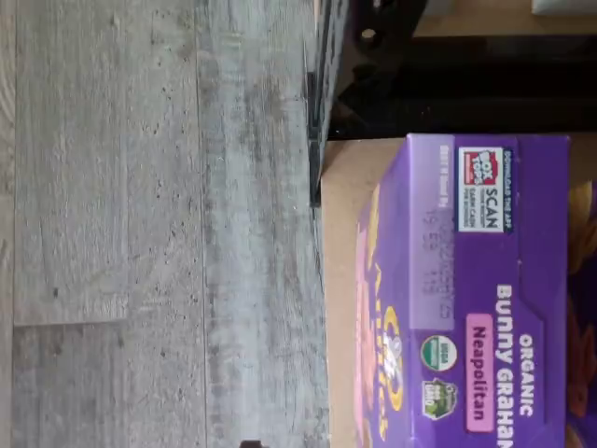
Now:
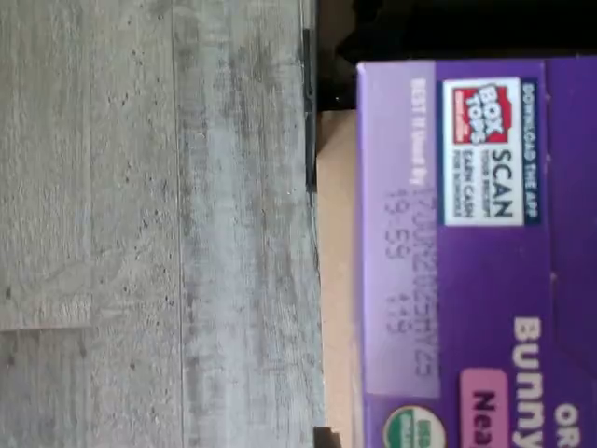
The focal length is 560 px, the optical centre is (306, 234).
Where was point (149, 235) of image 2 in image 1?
[177, 243]
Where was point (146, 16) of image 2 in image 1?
[174, 58]
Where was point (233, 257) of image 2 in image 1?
[248, 261]
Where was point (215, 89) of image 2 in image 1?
[232, 120]
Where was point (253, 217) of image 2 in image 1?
[264, 228]
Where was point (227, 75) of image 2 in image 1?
[242, 108]
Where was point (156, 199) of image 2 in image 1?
[182, 213]
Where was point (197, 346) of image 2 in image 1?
[217, 337]
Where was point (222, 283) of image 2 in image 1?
[238, 283]
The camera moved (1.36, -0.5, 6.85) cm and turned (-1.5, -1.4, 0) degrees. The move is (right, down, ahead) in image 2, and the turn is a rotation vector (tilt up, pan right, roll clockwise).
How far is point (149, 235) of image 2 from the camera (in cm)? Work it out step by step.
Same point in image 1: (177, 243)
Lens distortion: small
Corrected for the turn = (177, 243) rotated by (1.5, 1.4, 0) degrees = (191, 228)
Disparity in x = 191 - 149 = 42 px
Pixels from centre = 191 - 306 = -115 px
Depth = (focal length * move right - pixels from centre * move ahead) / disparity = (560 * 1.36 - (-115) * 6.85) / 42 = (761.6 - (-787.75)) / 42 = 1549.35 / 42 = 36.9 cm
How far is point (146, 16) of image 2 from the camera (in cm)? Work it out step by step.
Same point in image 1: (174, 58)
Lens distortion: small
Corrected for the turn = (174, 58) rotated by (1.5, 1.4, 0) degrees = (187, 43)
Disparity in x = 187 - 146 = 41 px
Pixels from centre = 187 - 306 = -119 px
Depth = (focal length * move right - pixels from centre * move ahead) / disparity = (560 * 1.36 - (-119) * 6.85) / 41 = (761.6 - (-815.15)) / 41 = 1576.75 / 41 = 38.5 cm
